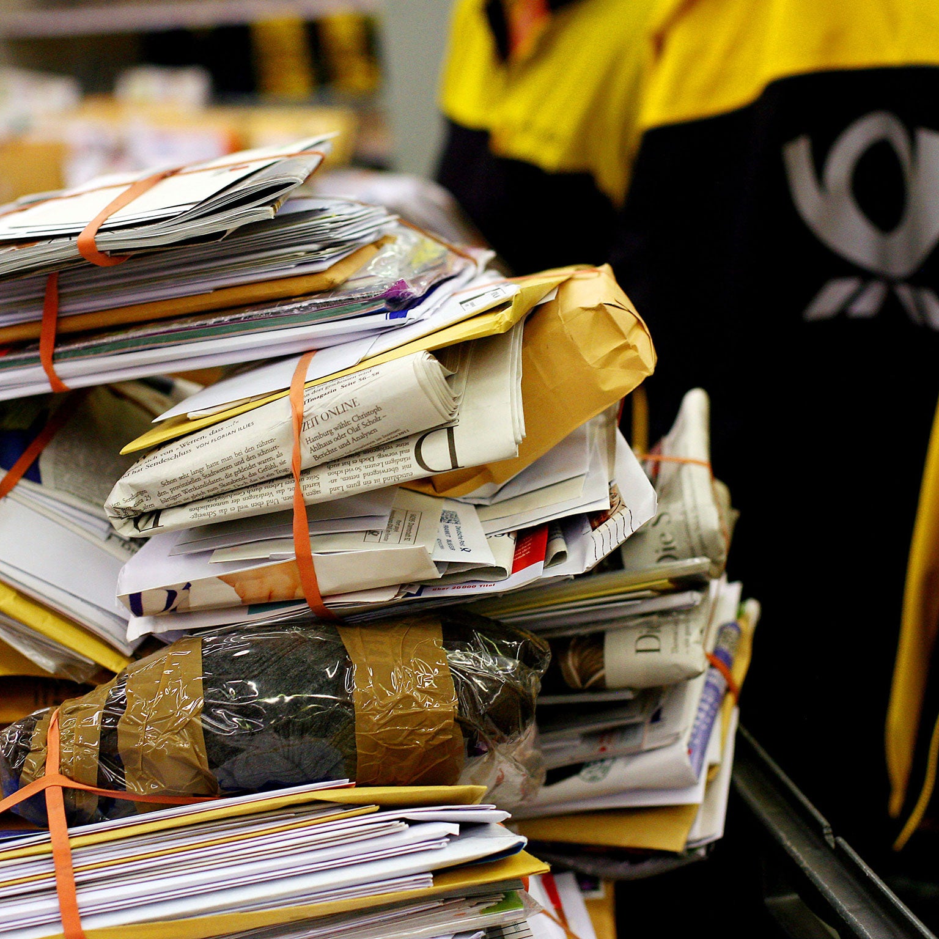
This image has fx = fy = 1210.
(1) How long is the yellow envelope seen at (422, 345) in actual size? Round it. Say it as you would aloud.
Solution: Twelve inches.
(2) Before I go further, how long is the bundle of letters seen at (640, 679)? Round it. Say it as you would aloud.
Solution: Fourteen inches.
